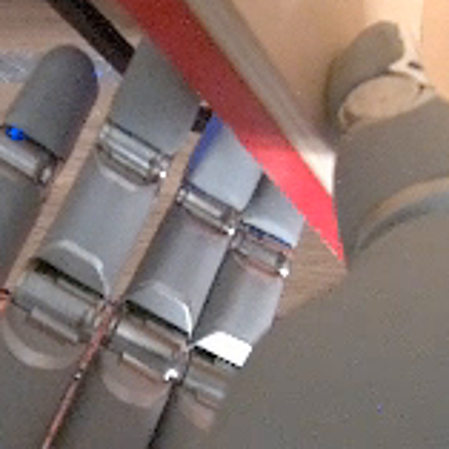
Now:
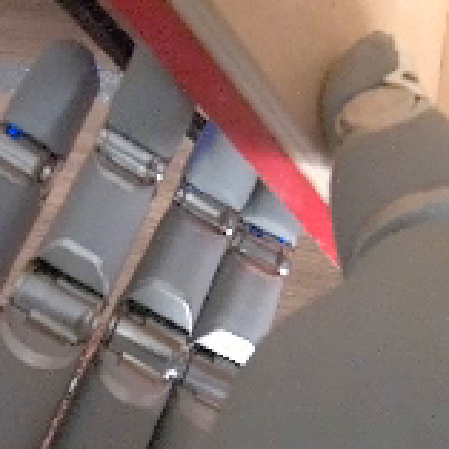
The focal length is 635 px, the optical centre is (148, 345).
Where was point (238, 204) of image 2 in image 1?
moved
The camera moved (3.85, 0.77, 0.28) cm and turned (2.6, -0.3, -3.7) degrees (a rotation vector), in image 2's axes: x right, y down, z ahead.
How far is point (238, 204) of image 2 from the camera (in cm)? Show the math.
Same point in image 1: it moved, so can't triangulate
Depth: about 12.9 cm
